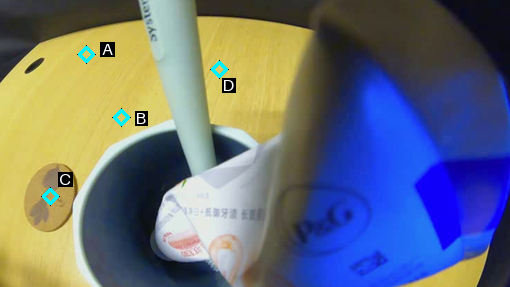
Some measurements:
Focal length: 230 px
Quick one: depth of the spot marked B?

0.22 metres

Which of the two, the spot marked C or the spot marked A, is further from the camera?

the spot marked A

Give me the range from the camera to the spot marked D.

0.27 metres

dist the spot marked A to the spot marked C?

0.30 metres

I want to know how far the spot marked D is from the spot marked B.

0.13 metres

